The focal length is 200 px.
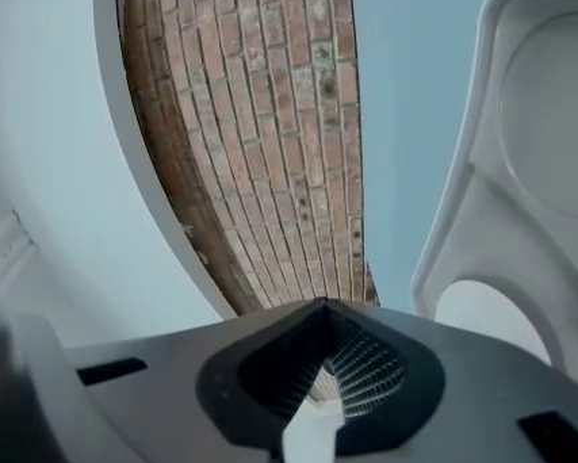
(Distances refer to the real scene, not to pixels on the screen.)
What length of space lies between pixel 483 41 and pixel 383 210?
43.5 centimetres

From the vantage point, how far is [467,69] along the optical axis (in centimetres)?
10.2

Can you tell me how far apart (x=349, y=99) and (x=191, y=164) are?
1.873ft

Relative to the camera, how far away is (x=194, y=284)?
0.861 metres

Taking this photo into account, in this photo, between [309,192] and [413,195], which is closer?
[413,195]

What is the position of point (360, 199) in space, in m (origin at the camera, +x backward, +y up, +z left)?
(-0.692, 0.112, -0.255)

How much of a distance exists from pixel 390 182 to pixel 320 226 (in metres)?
0.421

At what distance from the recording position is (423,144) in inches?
8.71

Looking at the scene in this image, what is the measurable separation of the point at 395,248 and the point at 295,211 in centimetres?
41.7

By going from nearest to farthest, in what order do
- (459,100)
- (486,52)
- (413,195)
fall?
(486,52) < (459,100) < (413,195)

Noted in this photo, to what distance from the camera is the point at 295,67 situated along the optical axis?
1.514 ft

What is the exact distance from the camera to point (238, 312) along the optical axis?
4.085ft

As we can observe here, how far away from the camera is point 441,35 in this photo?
4.46 inches

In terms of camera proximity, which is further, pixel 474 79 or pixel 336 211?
pixel 336 211

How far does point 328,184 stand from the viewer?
0.672 m

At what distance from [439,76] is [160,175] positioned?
2.864 feet

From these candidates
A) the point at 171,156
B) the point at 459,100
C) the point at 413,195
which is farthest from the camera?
the point at 171,156

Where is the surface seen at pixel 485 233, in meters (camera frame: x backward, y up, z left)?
(-0.109, -0.006, -0.142)

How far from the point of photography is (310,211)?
74.7 cm

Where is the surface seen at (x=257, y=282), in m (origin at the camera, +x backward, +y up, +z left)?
(-1.039, -0.256, 0.159)

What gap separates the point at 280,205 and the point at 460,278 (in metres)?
0.642

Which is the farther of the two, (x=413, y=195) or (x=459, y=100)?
(x=413, y=195)

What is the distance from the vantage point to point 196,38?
0.432 metres
